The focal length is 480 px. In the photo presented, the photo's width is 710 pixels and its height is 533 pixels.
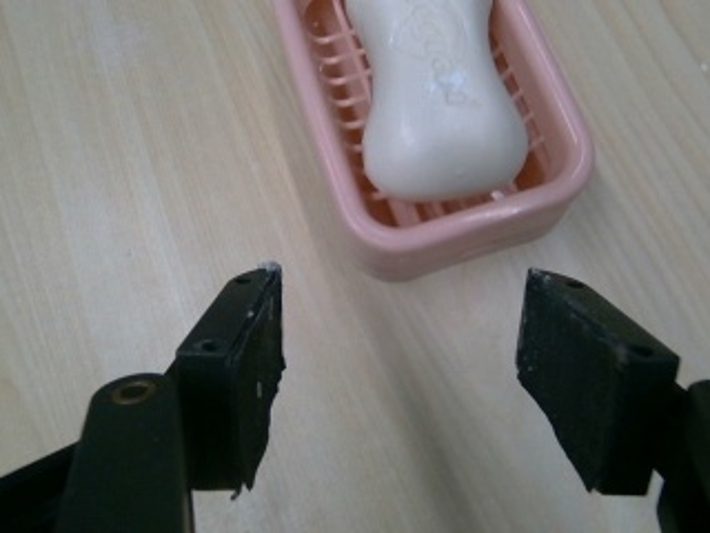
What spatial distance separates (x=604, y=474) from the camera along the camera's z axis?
0.239ft

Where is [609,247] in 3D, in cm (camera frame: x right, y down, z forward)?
(9.5, -0.7, 17.9)

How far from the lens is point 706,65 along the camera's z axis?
0.194 meters

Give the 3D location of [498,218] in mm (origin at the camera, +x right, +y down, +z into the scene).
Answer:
(45, -15, 152)

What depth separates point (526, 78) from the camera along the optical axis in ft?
0.550

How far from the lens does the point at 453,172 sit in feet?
0.474

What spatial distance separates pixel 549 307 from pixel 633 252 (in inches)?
4.45

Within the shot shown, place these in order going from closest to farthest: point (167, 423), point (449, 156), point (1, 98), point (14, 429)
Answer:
point (167, 423) < point (449, 156) < point (14, 429) < point (1, 98)

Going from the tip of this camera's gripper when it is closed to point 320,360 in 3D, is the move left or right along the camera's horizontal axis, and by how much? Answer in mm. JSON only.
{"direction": "left", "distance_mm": 21}

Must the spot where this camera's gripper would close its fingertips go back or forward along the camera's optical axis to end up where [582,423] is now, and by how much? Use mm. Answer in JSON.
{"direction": "back", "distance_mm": 34}

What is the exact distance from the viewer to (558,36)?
200 millimetres

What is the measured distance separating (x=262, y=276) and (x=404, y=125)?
75mm

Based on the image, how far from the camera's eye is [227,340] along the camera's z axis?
72 millimetres

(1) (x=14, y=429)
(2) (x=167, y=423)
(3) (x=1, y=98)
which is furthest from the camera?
(3) (x=1, y=98)

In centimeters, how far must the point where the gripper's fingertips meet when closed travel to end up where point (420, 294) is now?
6.8

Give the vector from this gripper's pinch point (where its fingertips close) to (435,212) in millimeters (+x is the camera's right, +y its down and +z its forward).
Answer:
(19, -25, 53)

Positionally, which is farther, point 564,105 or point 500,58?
point 500,58

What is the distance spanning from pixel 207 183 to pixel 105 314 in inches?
2.50

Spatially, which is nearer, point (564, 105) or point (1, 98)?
point (564, 105)

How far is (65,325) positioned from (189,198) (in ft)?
0.219

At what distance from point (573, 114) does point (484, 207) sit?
0.143ft

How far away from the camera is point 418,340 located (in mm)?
175

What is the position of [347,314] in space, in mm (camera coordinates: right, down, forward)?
(-3, 18, 178)

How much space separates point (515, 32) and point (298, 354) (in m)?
0.137

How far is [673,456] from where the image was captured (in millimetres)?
66

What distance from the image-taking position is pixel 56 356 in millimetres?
179

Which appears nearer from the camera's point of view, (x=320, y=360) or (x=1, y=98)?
(x=320, y=360)
